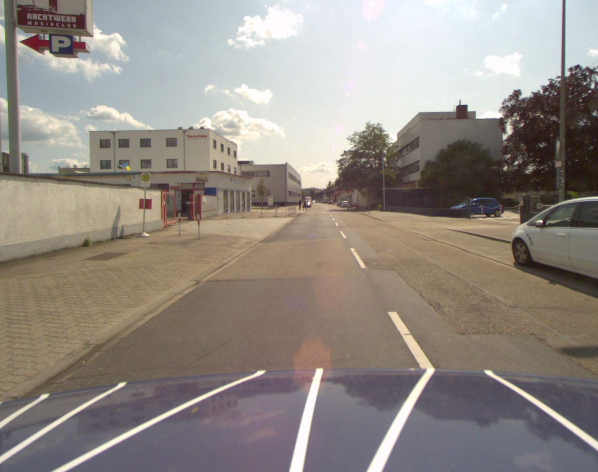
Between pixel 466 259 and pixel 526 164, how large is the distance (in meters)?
34.5

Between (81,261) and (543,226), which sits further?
(81,261)

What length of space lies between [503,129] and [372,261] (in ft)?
121

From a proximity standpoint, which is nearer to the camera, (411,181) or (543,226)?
(543,226)

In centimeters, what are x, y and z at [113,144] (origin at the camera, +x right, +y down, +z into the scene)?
(-3142, -1570, 5693)

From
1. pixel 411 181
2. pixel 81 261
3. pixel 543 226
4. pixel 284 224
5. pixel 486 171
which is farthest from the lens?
pixel 411 181

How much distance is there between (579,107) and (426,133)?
1697cm

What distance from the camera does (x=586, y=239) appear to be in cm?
538

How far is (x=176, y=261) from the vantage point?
9.34 m

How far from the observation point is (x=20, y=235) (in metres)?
8.14

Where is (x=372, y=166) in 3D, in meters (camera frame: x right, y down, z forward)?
(12.09, -11.28, 51.71)

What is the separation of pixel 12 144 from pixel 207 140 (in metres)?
49.6

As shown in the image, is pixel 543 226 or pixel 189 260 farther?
pixel 189 260

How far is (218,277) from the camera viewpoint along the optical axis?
789 centimetres

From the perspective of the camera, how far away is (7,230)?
775 cm

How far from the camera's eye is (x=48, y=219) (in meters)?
9.05

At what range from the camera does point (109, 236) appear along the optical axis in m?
12.2

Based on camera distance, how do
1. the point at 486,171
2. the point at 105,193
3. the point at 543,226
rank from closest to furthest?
1. the point at 543,226
2. the point at 105,193
3. the point at 486,171

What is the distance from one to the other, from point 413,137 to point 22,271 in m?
48.5

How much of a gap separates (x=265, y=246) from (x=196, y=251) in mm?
2723

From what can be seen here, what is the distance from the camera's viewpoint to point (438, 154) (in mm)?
42162

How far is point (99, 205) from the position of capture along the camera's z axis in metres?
11.4

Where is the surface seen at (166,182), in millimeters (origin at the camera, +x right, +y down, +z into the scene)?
(-13769, -5657, 35008)
